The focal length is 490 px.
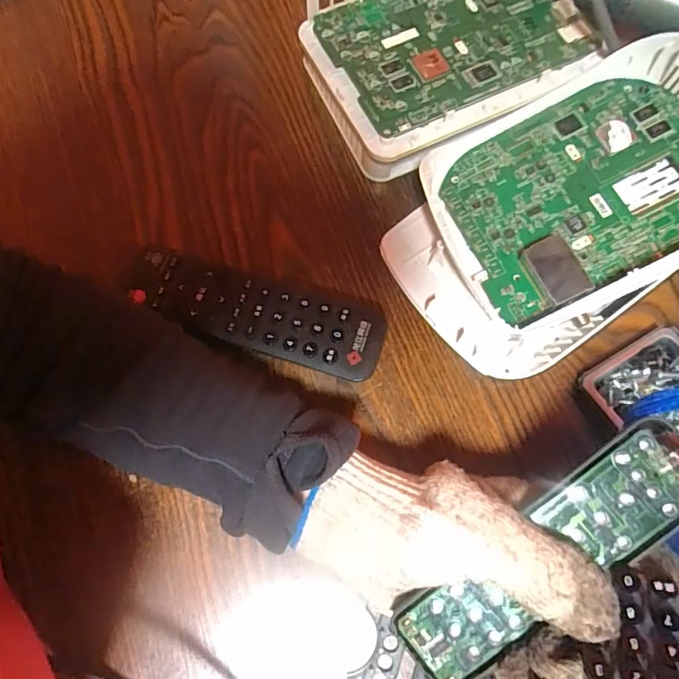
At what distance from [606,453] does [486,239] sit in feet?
0.454

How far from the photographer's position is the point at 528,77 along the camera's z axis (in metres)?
0.302

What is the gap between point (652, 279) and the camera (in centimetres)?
26.3

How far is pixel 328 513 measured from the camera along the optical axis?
0.230 metres

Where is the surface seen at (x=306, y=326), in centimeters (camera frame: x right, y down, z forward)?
(-1.9, -0.7, 28.2)

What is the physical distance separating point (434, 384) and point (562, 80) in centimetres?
20.4

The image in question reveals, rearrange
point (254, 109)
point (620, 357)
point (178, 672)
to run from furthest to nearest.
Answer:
1. point (254, 109)
2. point (620, 357)
3. point (178, 672)

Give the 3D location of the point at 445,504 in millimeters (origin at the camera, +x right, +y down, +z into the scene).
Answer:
(47, 73, 217)

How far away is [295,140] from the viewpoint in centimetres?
34.4

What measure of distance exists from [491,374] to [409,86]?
0.179 m

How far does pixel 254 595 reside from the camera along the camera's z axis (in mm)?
269

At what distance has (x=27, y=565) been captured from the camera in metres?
0.278

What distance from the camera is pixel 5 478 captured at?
0.939 ft

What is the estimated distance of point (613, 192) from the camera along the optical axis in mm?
290

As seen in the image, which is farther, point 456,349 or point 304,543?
point 456,349

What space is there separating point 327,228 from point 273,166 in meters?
0.060

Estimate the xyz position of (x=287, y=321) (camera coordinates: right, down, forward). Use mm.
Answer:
(-30, -10, 284)

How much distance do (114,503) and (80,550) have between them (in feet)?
0.101

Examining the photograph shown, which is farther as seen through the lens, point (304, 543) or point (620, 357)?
point (620, 357)

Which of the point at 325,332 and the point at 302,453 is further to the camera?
the point at 325,332

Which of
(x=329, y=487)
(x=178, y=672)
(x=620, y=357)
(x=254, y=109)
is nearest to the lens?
(x=329, y=487)

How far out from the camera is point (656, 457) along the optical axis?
8.47 inches

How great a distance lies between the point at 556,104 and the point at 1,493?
40.4cm
